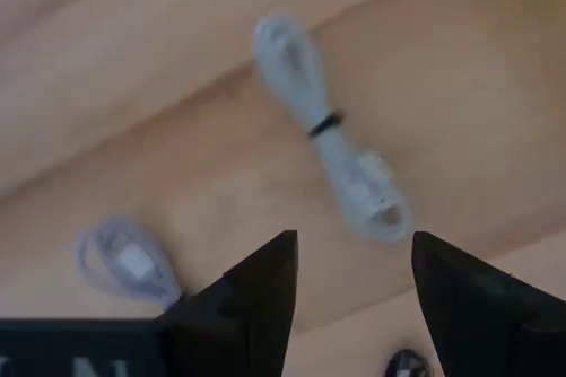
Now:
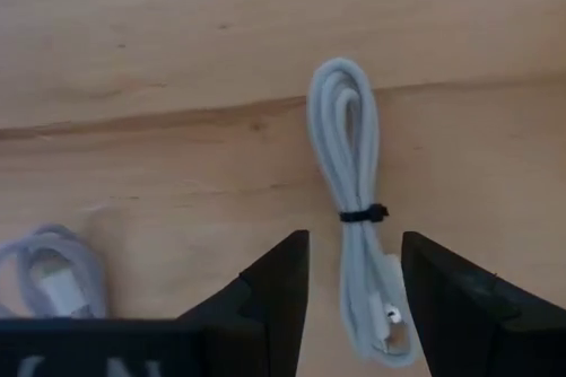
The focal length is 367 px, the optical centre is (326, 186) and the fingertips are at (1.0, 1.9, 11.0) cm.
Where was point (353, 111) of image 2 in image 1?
[293, 52]
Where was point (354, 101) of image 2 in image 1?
[290, 44]
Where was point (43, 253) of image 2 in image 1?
[115, 233]
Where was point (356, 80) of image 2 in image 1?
[285, 26]
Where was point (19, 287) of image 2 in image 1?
[103, 261]
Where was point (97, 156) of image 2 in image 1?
[127, 157]
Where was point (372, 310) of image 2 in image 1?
[357, 198]
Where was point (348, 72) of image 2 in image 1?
[276, 25]
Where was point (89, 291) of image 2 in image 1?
[155, 256]
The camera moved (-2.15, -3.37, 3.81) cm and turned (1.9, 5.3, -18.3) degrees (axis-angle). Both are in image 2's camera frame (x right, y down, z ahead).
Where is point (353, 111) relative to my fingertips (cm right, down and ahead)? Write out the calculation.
In image 1: (293, 52)
Lens distortion: small
Without the rotation = (293, 52) rotated by (-1.9, -5.3, 18.3) degrees = (301, 56)
Disparity in y = 56 − 111 = -55 px
Pixels from centre = 56 − 186 = -130 px
Depth = (focal length × move down − pixels from centre × move ahead) / disparity = (367 × (-3.37) − (-130) × 3.81) / (-55) = (-1236.79 − (-495.3)) / (-55) = -741.49 / (-55) = 13.5 cm
Right of the camera = (x − centre x) × depth / focal length = (353 − 326) × 13.5 / 367 = 1.0 cm
Down from the camera = (y − centre y) × depth / focal length = (111 − 186) × 13.5 / 367 = -2.8 cm
From the fingertips = (right, down, depth) − fingertips = (1.0, -2.8, 13.5) − (1.0, 1.9, 11.0) = (0.0, -4.7, 2.5) cm
Between the fingers? no
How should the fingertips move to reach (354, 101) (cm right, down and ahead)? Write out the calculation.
In image 1: (290, 44)
Lens distortion: small
Without the rotation = (290, 44) rotated by (-1.9, -5.3, 18.3) degrees = (301, 47)
Disparity in y = 47 − 101 = -54 px
Pixels from centre = 47 − 186 = -139 px
Depth = (focal length × move down − pixels from centre × move ahead) / disparity = (367 × (-3.37) − (-139) × 3.81) / (-54) = (-1236.79 − (-529.59)) / (-54) = -707.2 / (-54) = 13.1 cm
Right of the camera = (x − centre x) × depth / focal length = (354 − 326) × 13.1 / 367 = 1.0 cm
Down from the camera = (y − centre y) × depth / focal length = (101 − 186) × 13.1 / 367 = -3.0 cm
From the fingertips = (right, down, depth) − fingertips = (1.0, -3.0, 13.1) − (1.0, 1.9, 11.0) = (0.0, -4.9, 2.1) cm
Between the fingers? no
